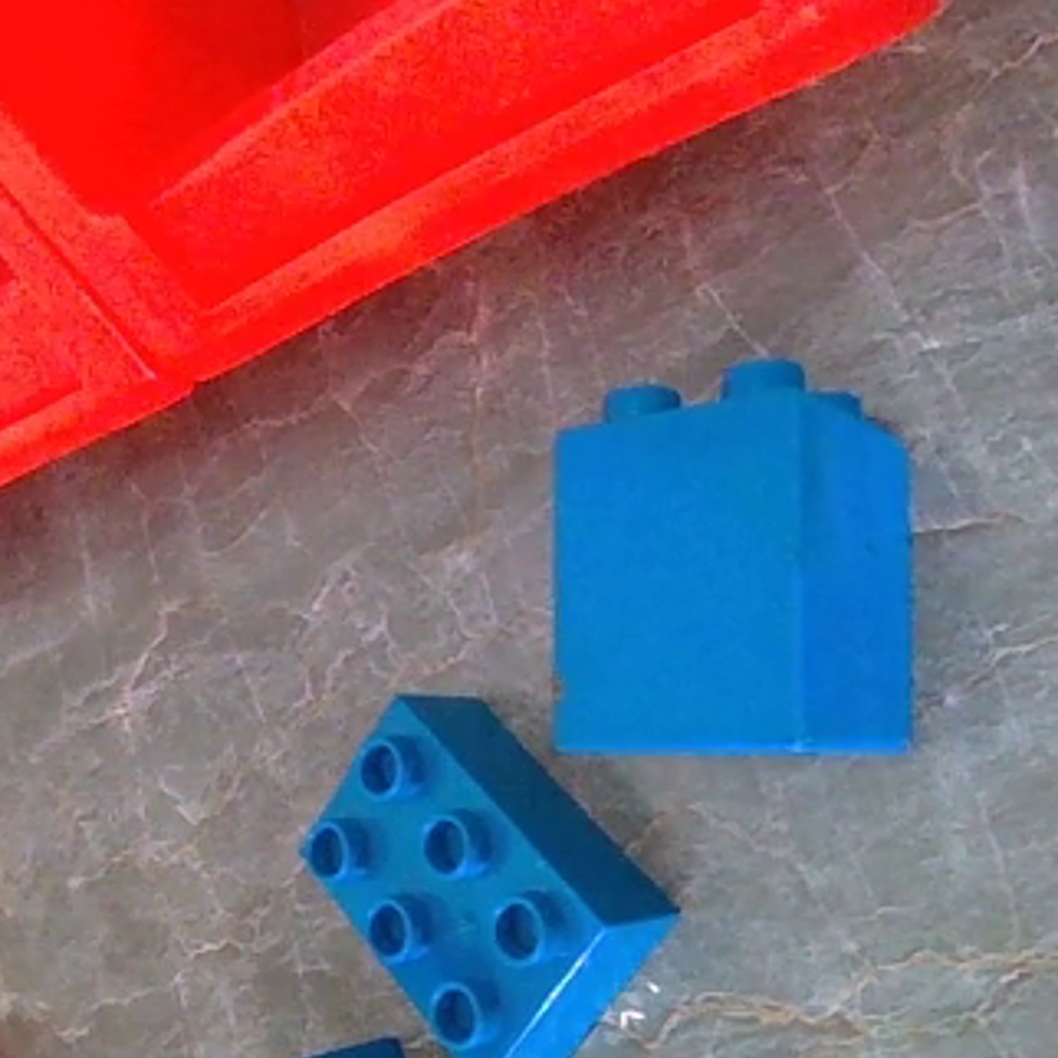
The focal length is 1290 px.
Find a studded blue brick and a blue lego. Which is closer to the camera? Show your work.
Studded blue brick: pixel (510, 918), depth ≈ 17.0 cm
Blue lego: pixel (731, 547), depth ≈ 13.8 cm
Depths: 13.8 < 17.0
Answer: blue lego
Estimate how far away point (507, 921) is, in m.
0.169
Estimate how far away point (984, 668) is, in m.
0.152
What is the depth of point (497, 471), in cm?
19.9
